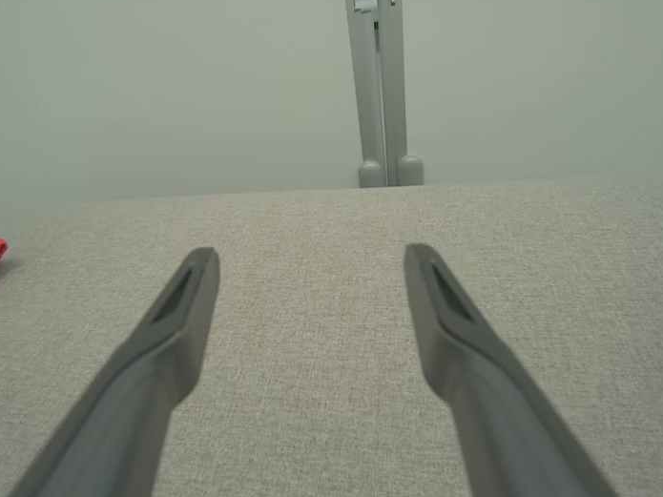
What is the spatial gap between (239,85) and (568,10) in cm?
44.8

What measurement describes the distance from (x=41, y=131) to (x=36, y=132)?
11 millimetres

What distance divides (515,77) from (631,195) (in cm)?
33.1

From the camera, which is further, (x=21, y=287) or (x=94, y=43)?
(x=94, y=43)

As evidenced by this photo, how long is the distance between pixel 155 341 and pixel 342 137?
2.155ft

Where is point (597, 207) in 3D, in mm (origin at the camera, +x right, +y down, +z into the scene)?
(194, -31, 357)

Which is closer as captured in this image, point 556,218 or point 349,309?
point 349,309

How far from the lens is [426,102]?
67.3cm

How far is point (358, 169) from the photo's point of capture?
2.404 ft

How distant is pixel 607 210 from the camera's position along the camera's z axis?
13.94 inches

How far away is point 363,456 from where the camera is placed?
0.702 ft

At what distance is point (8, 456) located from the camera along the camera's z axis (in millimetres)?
234

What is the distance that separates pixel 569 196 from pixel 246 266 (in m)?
0.25

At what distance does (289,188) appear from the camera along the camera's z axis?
0.77 meters

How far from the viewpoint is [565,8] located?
0.59 m

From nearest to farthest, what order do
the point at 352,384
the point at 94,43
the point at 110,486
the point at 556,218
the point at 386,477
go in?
the point at 110,486 → the point at 386,477 → the point at 352,384 → the point at 556,218 → the point at 94,43

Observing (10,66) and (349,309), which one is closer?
(349,309)

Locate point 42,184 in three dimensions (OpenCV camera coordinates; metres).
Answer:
(-0.530, -0.116, 0.811)

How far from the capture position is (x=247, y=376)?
0.25m

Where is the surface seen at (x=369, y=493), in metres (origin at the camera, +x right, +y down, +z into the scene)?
(0.015, 0.102, 0.202)

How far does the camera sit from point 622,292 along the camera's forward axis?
281 millimetres

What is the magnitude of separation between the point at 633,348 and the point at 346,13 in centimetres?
54.0

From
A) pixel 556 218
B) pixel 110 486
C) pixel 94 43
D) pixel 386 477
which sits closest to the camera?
pixel 110 486
